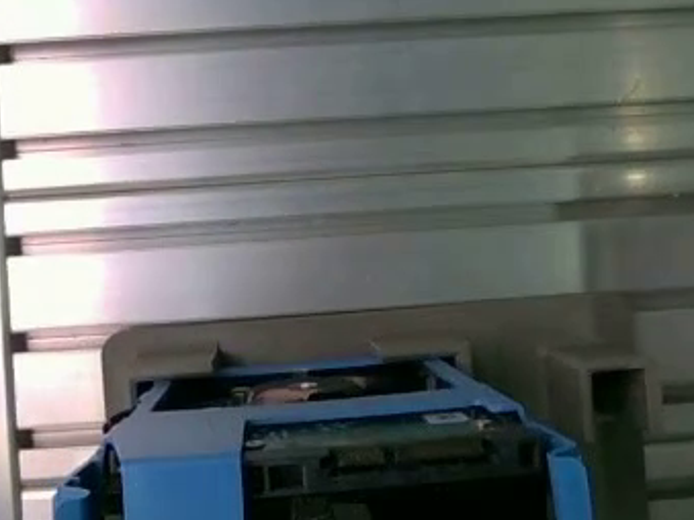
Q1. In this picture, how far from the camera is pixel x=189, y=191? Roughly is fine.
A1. 33 cm

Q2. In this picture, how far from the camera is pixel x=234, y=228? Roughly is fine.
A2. 33 cm

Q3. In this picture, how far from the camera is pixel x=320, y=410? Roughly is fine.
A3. 22 cm

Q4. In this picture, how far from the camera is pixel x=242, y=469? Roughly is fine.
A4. 18 cm

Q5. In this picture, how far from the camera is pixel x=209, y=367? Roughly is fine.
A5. 29 cm

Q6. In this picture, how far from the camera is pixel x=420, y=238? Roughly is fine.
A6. 34 cm

